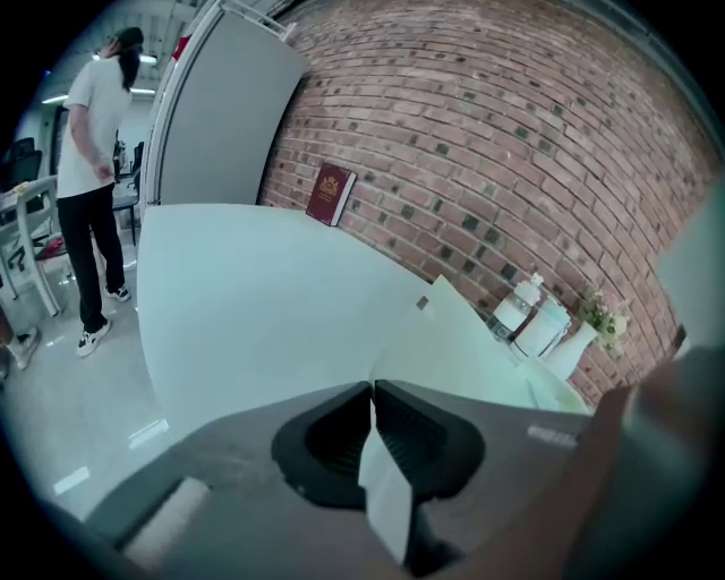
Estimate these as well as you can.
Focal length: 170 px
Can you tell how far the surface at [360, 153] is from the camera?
20.7in from the camera.
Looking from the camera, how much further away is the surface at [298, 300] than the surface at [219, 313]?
3.0in farther.
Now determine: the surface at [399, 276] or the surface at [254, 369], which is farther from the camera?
That's the surface at [399, 276].
